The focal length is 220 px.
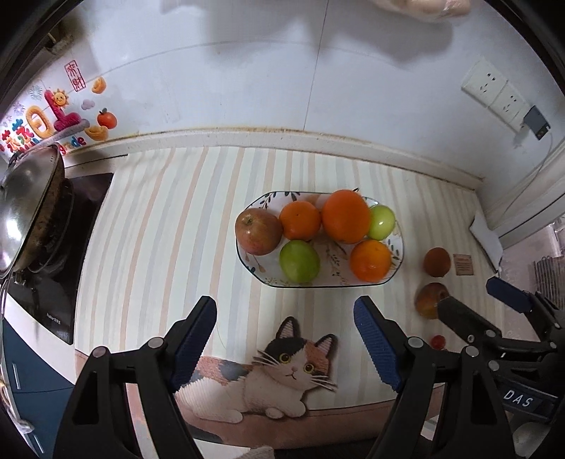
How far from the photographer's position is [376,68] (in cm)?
23.8

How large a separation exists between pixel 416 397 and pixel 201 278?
32.2 centimetres

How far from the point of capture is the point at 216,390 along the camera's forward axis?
25.4 centimetres

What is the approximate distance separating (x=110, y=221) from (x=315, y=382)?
1.564ft

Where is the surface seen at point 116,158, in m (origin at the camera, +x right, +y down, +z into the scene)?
(-0.424, -0.206, 0.398)

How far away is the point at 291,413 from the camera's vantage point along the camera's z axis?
0.25 m

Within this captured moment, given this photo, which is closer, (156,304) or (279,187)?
(156,304)

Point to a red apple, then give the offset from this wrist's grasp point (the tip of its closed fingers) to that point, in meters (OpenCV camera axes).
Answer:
(258, 231), offset (-0.032, -0.045, 0.143)

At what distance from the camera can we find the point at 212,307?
0.10 meters

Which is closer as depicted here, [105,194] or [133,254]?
[133,254]

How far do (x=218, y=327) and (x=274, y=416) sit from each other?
0.536ft

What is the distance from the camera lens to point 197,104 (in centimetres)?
32.3

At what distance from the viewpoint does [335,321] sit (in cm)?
30.7

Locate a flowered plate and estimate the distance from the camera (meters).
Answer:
(335, 273), 0.325 meters

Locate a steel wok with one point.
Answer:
(28, 204)

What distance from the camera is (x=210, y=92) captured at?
11.82 inches

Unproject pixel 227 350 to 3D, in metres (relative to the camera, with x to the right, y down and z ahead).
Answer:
(-0.082, 0.161, 0.280)

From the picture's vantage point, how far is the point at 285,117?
36.0cm

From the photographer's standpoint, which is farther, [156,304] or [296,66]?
[156,304]

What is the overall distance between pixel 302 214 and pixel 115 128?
47.0 centimetres
